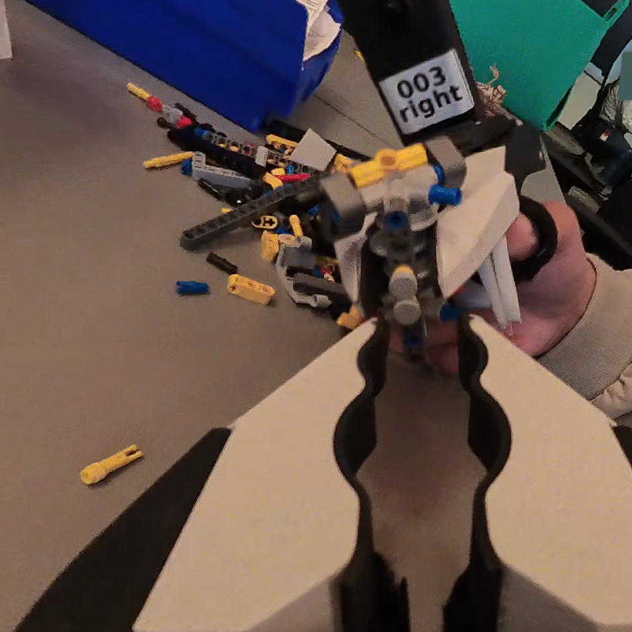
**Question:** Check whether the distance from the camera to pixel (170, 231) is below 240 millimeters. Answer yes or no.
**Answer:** No

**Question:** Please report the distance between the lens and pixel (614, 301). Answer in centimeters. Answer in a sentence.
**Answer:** Along the camera's viewing axis, pixel (614, 301) is 29.6 centimeters out.

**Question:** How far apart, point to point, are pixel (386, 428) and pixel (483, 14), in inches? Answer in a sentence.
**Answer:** Pixel (386, 428) and pixel (483, 14) sit about 48.7 inches from each other.

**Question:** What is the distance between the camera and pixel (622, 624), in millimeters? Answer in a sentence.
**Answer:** The z-distance from the camera to pixel (622, 624) is 54 millimeters.

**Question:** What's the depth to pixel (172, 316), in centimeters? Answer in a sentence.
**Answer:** Seen from the camera, pixel (172, 316) lies at a depth of 26.8 centimeters.

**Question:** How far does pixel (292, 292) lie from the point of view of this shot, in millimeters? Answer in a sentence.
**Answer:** Pixel (292, 292) sits 318 millimeters from the camera.

